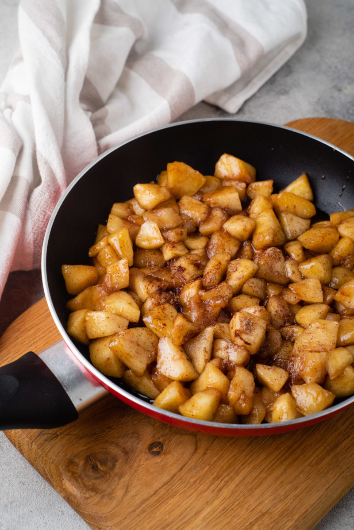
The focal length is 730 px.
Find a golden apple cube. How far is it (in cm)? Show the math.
Position in the image: (135, 348)
Edge pixels: (115, 334), (153, 360)
Span in pixels = sqrt((153 - 115)**2 + (360 - 334)**2) = 46 px
True span ~ 3.0 cm
Distance = focal length * true span / span in pixels = 730 * 3.0 / 46 = 47.6 cm
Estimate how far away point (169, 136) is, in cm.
58.0
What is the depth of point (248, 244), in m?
0.537
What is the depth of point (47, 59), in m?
0.583
